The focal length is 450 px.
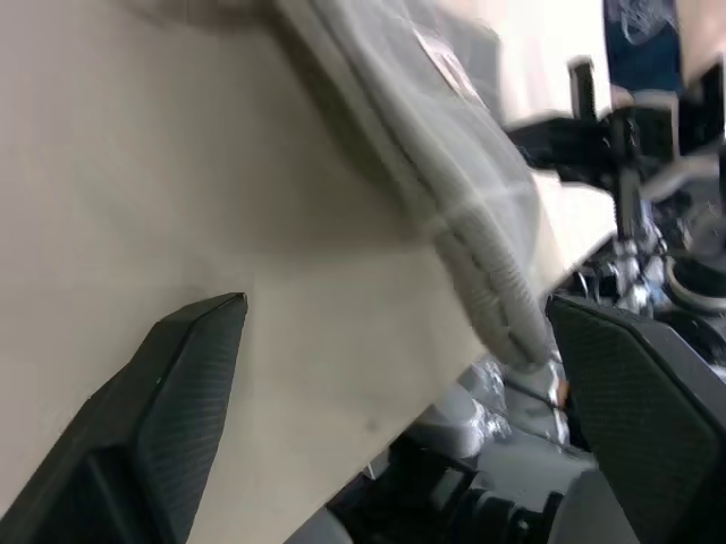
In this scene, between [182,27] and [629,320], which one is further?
[182,27]

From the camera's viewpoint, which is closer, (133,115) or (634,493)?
(634,493)

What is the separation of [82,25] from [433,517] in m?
0.356

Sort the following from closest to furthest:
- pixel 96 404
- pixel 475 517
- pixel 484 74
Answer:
1. pixel 96 404
2. pixel 484 74
3. pixel 475 517

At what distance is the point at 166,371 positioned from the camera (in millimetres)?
64

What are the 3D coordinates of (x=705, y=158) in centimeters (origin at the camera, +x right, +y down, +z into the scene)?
(16.8, -5.7, 21.7)

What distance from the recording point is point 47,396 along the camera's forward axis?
0.086 m

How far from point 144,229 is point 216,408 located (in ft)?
0.147

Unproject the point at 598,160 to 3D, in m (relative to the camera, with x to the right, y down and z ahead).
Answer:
(0.126, -0.061, 0.238)

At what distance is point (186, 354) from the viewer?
0.226 feet

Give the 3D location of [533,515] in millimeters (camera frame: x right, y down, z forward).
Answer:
(123, 175, 319)

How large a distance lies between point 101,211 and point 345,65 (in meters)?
0.065

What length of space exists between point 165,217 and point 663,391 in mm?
103

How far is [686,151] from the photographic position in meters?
0.221

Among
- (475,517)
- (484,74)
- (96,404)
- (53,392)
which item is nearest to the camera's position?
(96,404)

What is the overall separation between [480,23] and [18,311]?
0.255m

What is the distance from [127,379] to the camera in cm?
6.3

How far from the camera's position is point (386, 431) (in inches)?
6.32

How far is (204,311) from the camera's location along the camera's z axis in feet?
0.270

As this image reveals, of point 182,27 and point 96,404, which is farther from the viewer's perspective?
point 182,27

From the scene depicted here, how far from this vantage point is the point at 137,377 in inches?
2.49

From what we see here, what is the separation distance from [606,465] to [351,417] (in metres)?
0.084

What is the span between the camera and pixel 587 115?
0.805 ft
